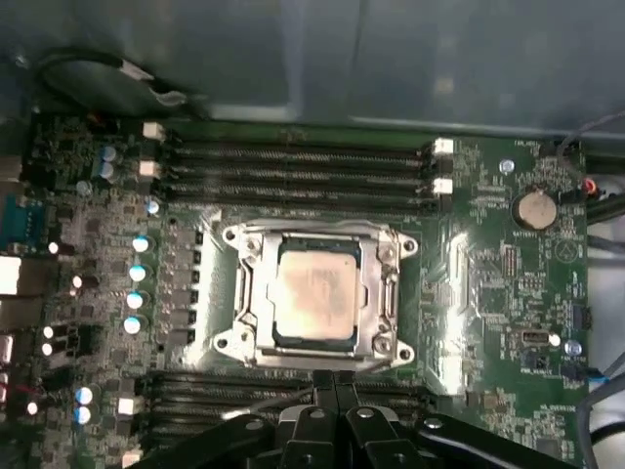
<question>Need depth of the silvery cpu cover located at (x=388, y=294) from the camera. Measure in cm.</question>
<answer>The silvery cpu cover located at (x=388, y=294) sits about 19.6 cm away.</answer>
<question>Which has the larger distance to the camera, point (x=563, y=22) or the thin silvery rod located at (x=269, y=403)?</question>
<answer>Probably the thin silvery rod located at (x=269, y=403).</answer>
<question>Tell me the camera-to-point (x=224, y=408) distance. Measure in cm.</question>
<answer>The camera is 19.4 cm from point (x=224, y=408).</answer>
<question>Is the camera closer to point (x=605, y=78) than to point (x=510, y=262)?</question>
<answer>yes</answer>
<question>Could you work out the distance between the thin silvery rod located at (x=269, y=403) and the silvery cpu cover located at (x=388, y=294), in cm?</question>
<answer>Somewhere around 7.9 cm.</answer>
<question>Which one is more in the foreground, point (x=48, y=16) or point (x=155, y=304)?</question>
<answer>Point (x=48, y=16), by the look of it.</answer>
